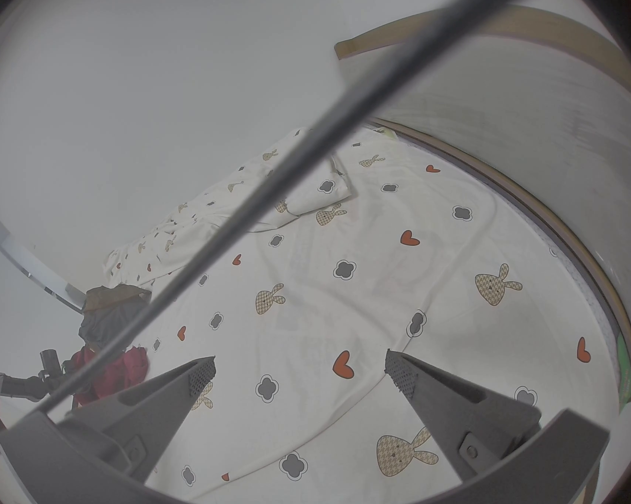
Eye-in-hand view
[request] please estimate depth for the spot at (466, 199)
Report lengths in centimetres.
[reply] Around 37 cm.
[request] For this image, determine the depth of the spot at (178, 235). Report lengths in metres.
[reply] I'd estimate 0.69 m.
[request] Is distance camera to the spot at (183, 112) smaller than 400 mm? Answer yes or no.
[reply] no
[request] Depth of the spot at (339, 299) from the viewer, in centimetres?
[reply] I'd say 35 cm.
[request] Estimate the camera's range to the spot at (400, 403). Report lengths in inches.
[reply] About 8 in from the camera.
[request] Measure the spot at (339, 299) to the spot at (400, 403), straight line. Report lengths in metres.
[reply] Approximately 0.20 m.
